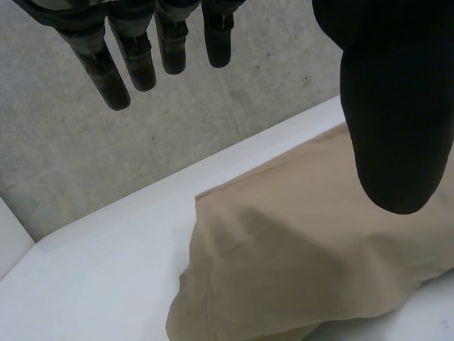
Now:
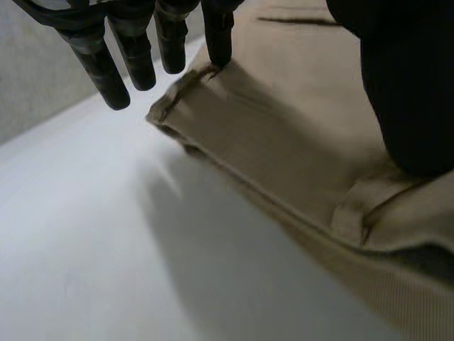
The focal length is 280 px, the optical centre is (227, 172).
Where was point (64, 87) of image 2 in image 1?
[195, 145]
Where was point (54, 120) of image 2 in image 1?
[183, 171]
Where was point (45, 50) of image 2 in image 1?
[187, 117]
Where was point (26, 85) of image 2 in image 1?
[169, 143]
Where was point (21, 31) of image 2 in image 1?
[174, 105]
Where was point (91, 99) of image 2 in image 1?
[213, 156]
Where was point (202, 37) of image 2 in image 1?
[309, 109]
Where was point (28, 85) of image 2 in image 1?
[170, 143]
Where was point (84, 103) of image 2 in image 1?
[207, 159]
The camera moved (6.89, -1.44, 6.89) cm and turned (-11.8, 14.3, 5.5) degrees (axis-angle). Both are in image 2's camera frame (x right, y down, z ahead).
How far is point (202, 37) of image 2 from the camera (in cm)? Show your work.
In image 1: (309, 109)
Lens distortion: small
Corrected for the turn = (309, 109) rotated by (11.8, -14.3, -5.5) degrees = (231, 44)
Parallax in x = 231 - 202 = 29 px
Pixels from centre = 231 - 227 = 4 px
Depth = (focal length * move right - pixels from centre * move ahead) / parallax = (280 * 6.89 - 4 * 6.89) / 29 = (1929.2 - 27.56) / 29 = 1901.64 / 29 = 65.6 cm
